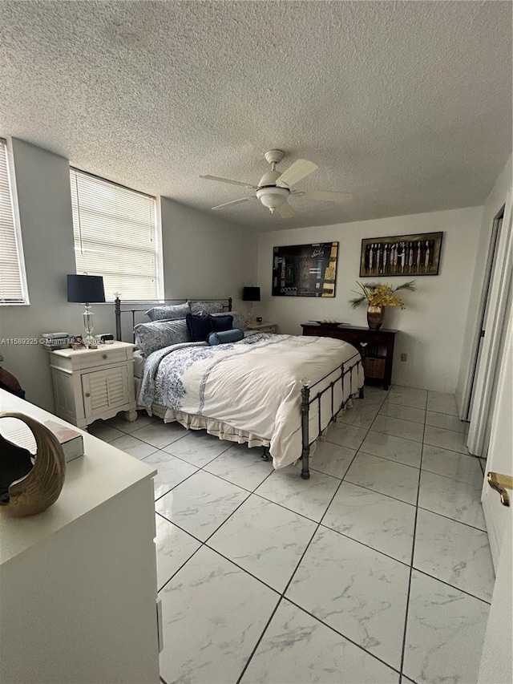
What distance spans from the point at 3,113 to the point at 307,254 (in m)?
4.02

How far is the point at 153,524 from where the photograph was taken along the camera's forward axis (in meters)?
0.81

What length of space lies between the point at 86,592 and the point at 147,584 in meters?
0.21

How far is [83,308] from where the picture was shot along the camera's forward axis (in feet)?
9.83

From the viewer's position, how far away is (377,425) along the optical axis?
301cm

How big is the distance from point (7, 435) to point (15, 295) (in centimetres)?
215

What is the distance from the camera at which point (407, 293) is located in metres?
4.26

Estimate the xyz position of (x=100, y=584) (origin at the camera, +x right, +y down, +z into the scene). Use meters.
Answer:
(-0.38, 0.59, 0.71)

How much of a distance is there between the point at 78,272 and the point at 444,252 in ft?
14.9

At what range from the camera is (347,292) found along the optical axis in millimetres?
4754

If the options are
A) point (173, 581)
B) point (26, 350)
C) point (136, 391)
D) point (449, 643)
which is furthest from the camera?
point (136, 391)

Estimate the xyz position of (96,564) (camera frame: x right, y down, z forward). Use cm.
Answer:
(-38, 53, 69)

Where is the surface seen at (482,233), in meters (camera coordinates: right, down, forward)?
(2.78, -1.33, 3.56)

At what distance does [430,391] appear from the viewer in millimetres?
4117

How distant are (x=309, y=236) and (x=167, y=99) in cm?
350

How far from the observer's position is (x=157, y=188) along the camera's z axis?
11.1 ft

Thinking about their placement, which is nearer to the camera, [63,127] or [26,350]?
[63,127]

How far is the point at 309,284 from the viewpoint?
5090 mm

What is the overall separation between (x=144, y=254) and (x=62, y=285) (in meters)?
1.17

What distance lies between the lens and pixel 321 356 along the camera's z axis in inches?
108

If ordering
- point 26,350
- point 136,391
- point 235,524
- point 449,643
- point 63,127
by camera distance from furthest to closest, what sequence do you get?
1. point 136,391
2. point 26,350
3. point 63,127
4. point 235,524
5. point 449,643

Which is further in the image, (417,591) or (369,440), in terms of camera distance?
(369,440)

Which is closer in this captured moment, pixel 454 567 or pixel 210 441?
pixel 454 567
